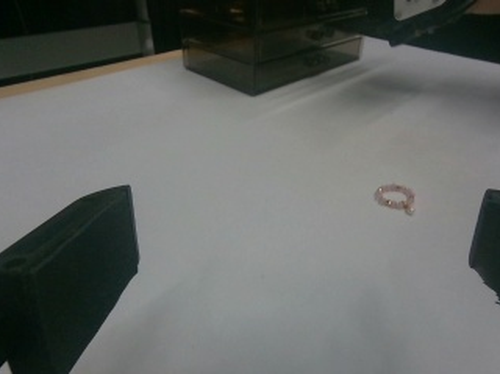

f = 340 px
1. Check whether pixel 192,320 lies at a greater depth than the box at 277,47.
nope
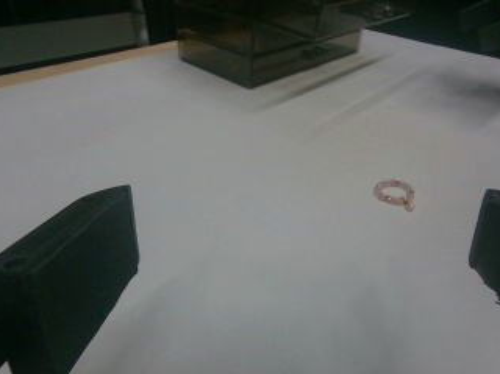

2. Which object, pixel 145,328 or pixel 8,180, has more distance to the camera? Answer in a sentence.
Pixel 8,180 is further.
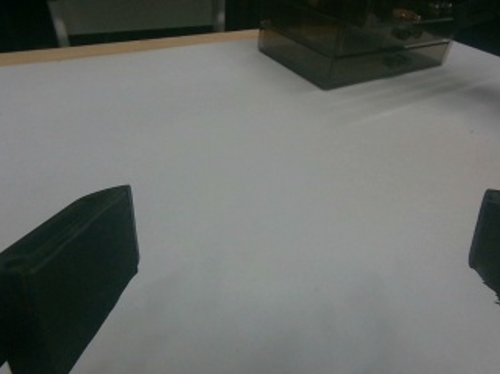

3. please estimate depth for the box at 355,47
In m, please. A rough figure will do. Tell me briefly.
Roughly 0.35 m.
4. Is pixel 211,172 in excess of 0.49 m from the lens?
nope
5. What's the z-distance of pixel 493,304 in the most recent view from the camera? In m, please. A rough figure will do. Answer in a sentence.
I'd say 0.17 m.
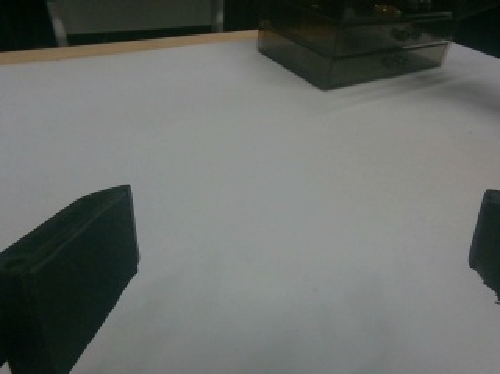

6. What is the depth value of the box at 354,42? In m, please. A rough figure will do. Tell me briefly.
Roughly 0.35 m.
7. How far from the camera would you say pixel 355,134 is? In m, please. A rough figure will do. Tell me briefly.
0.30 m, roughly.
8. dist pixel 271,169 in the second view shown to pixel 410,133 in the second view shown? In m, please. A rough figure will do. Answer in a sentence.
It's about 0.15 m.
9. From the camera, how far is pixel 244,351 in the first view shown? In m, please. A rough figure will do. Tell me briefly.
Close to 0.15 m.
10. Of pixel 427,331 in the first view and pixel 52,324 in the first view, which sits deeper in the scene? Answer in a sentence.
Pixel 427,331 in the first view is the more distant one.
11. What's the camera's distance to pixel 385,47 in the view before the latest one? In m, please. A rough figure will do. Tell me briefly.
Roughly 0.38 m.
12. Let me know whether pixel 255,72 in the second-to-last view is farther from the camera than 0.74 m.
nope
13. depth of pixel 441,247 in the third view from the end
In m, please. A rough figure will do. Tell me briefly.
Roughly 0.20 m.
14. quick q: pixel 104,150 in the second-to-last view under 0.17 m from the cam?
nope
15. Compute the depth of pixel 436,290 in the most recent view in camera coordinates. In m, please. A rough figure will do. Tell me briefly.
0.18 m.
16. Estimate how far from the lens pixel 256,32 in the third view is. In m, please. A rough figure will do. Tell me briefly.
Around 0.51 m.
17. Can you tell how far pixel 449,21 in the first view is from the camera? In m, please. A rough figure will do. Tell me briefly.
About 0.32 m.
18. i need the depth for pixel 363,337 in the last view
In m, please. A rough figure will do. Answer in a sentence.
The depth is 0.15 m.
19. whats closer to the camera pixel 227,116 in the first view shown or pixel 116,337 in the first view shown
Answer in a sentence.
That's pixel 116,337 in the first view shown.
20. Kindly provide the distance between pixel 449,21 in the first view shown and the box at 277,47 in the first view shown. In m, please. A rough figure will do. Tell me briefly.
Straight line: 0.18 m.
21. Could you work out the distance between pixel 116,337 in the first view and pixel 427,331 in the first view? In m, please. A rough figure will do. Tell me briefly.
Estimated: 0.15 m.
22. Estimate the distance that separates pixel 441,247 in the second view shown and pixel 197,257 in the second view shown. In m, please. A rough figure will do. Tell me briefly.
Around 0.14 m.
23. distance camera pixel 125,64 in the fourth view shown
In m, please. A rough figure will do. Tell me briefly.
Looks like 0.38 m.
